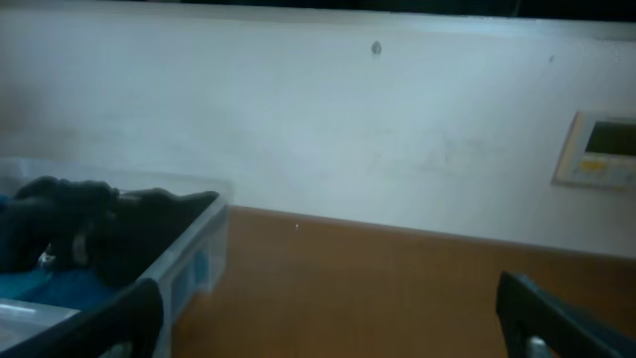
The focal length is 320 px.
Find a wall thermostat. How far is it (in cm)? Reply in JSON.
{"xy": [597, 162], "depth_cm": 54.4}
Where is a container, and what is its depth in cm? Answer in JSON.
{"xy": [191, 255], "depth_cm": 35.5}
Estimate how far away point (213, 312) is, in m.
0.420
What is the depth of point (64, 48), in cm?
64.2
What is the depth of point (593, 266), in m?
0.576
